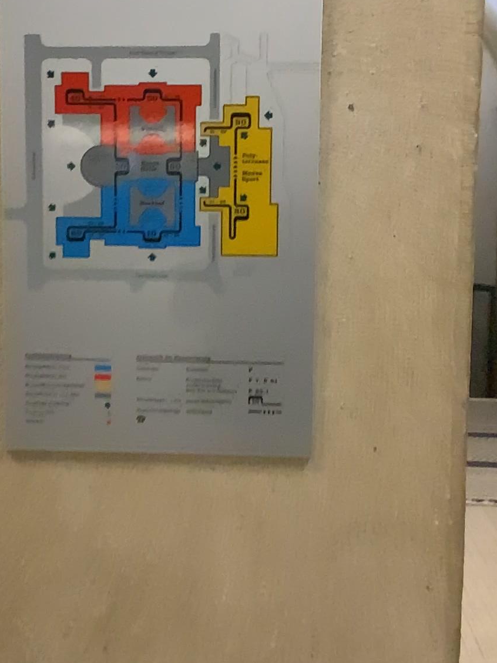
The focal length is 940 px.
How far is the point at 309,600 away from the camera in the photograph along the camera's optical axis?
132cm

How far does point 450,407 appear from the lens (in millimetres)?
1268

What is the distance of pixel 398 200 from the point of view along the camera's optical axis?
1230mm

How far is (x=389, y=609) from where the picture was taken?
131 centimetres

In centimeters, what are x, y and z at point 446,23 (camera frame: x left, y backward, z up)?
(-25, -119, 39)

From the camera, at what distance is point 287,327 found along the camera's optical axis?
125cm

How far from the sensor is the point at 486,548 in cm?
409

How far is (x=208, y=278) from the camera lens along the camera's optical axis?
1240 millimetres

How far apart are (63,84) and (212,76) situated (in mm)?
196

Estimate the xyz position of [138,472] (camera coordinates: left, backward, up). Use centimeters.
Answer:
(15, -129, -19)

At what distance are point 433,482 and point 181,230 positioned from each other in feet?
1.55

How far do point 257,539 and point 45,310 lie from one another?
0.42m

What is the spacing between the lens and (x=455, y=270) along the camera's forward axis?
1.24 metres

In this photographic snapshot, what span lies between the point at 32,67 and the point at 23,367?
40 cm

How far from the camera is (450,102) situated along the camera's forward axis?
120cm

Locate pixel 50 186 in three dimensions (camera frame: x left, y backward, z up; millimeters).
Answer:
(263, -1218, 191)

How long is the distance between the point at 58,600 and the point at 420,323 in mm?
626
